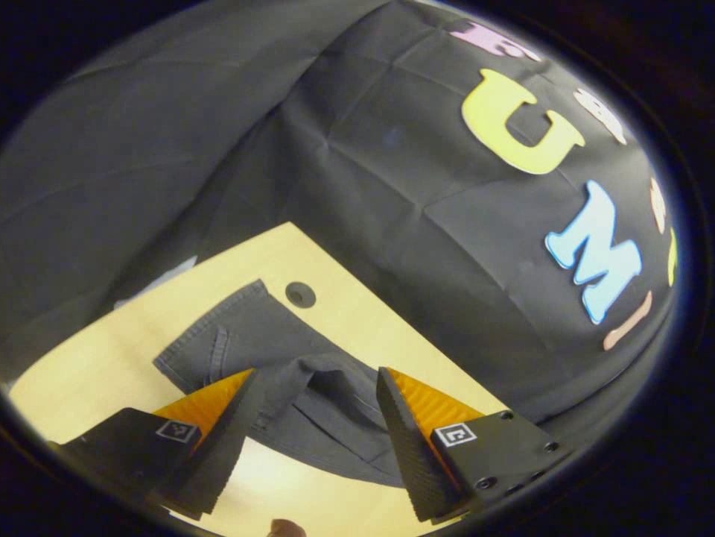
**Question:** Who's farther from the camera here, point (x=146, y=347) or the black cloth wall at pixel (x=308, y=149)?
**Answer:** the black cloth wall at pixel (x=308, y=149)

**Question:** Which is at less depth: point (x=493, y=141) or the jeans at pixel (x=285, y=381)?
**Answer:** the jeans at pixel (x=285, y=381)

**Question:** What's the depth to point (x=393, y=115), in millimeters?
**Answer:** 569 mm

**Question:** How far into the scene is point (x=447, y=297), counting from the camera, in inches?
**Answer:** 26.1 in

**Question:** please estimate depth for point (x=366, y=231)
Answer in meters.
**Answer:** 0.726 m

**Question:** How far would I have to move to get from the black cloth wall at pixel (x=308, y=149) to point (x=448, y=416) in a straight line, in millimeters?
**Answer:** 880 mm

